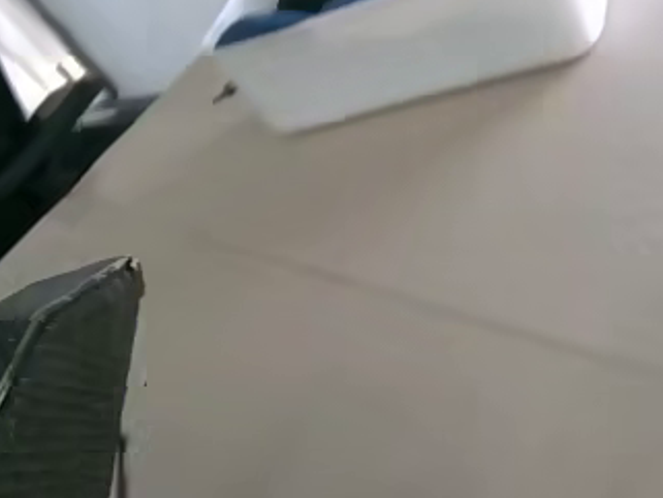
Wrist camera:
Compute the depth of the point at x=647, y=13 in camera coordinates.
45.5 centimetres
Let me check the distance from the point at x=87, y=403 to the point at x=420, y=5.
40.1 centimetres
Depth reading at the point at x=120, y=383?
9.1 centimetres
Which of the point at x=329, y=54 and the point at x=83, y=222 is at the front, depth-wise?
The point at x=329, y=54
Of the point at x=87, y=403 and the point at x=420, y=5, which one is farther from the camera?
The point at x=420, y=5
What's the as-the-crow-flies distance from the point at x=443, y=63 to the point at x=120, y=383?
41.3 centimetres
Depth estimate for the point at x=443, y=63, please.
47.5 centimetres
